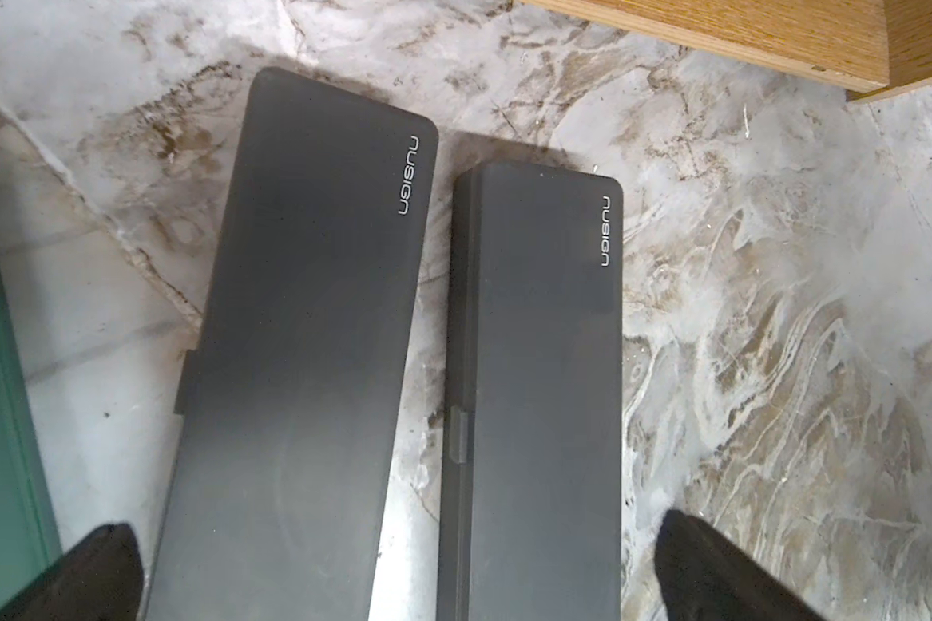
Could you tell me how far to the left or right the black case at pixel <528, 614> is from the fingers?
That's 47 millimeters to the right.
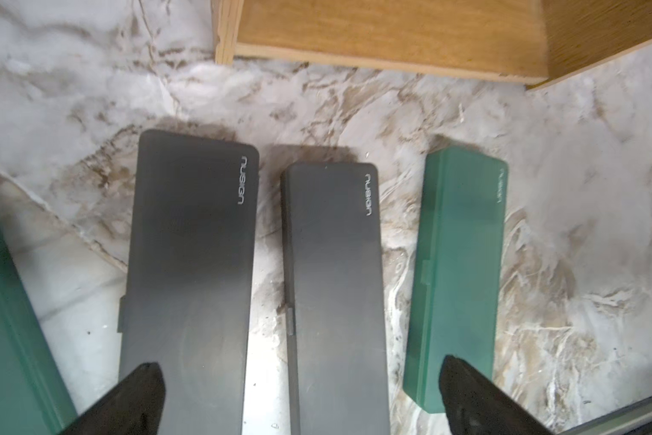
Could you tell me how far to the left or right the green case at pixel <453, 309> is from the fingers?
That's 120 millimeters to the right.
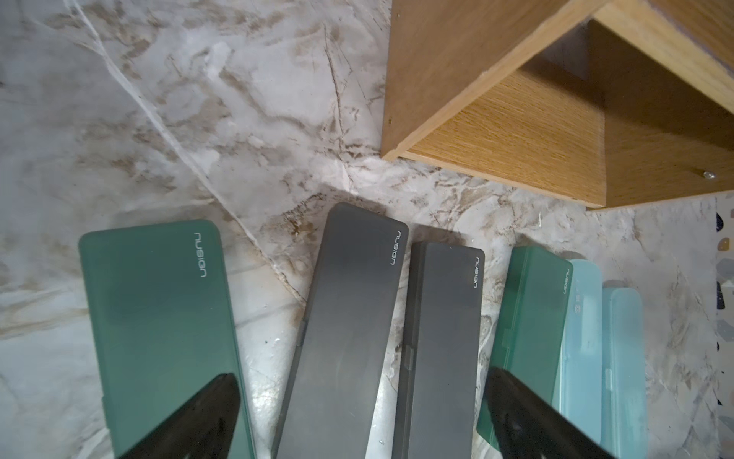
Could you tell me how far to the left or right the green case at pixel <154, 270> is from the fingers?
That's 127 millimeters to the left.
